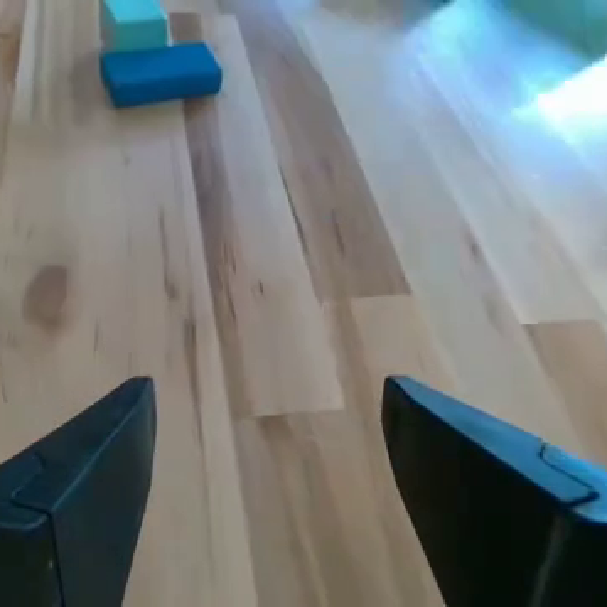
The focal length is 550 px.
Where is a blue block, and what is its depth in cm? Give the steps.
Location: (174, 73)
Edge pixels: (104, 81), (218, 67)
Size in the image = √((218 - 104)² + (81 - 67)²) = 115 px
Physical size ≈ 6.1 cm
Distance = focal length · physical size / size in the image = 550 · 6.1 / 115 = 29.2 cm
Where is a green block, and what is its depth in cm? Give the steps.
Location: (149, 27)
Edge pixels: (103, 25), (166, 25)
Size in the image = 166 - 103 = 63 px
Physical size ≈ 3.3 cm
Distance = focal length · physical size / size in the image = 550 · 3.3 / 63 = 28.8 cm
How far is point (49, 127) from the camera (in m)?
0.28
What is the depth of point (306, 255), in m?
0.24
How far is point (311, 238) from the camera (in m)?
0.25
